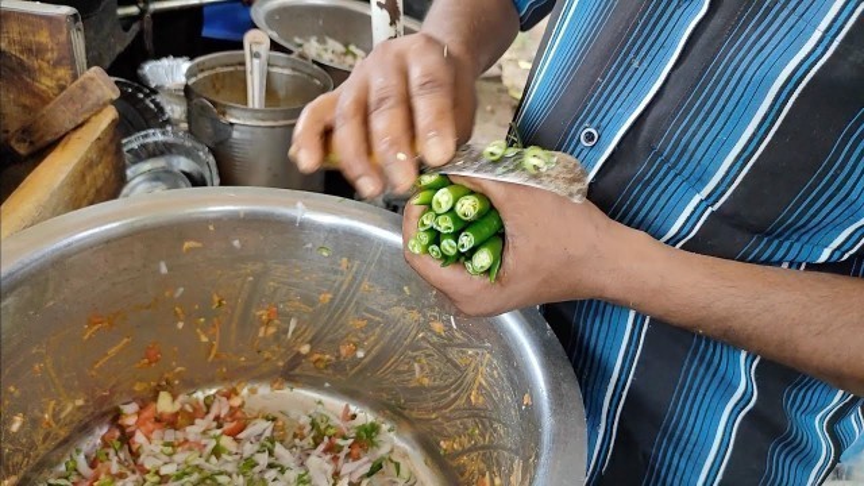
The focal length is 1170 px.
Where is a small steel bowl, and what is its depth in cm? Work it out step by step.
Pixel: (166, 159)
Endpoints: (126, 158), (215, 162)
Span in pixels = √((215 - 126)² + (162 - 158)²) = 89 px
Actual span ≈ 9.3 cm
Distance = focal length · actual span / span in pixels = 1170 · 9.3 / 89 = 122.3 cm
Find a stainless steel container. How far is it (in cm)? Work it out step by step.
Pixel: (253, 127)
Endpoints: (212, 54), (303, 189)
Span in pixels = √((303 - 212)² + (189 - 54)²) = 163 px
Actual span ≈ 17.5 cm
Distance = focal length · actual span / span in pixels = 1170 · 17.5 / 163 = 125.6 cm
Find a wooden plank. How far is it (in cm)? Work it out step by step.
Pixel: (66, 111)
Endpoints: (15, 150), (110, 78)
Span in pixels = √((110 - 15)² + (150 - 78)²) = 119 px
Actual span ≈ 10.5 cm
Distance = focal length · actual span / span in pixels = 1170 · 10.5 / 119 = 103.2 cm
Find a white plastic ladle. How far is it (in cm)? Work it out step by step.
Pixel: (255, 66)
Endpoints: (255, 107), (257, 29)
Span in pixels = √((257 - 255)² + (107 - 29)²) = 78 px
Actual span ≈ 8.4 cm
Distance = focal length · actual span / span in pixels = 1170 · 8.4 / 78 = 126.0 cm
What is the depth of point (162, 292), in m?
1.014
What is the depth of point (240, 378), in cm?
109.6
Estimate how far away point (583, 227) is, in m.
0.828
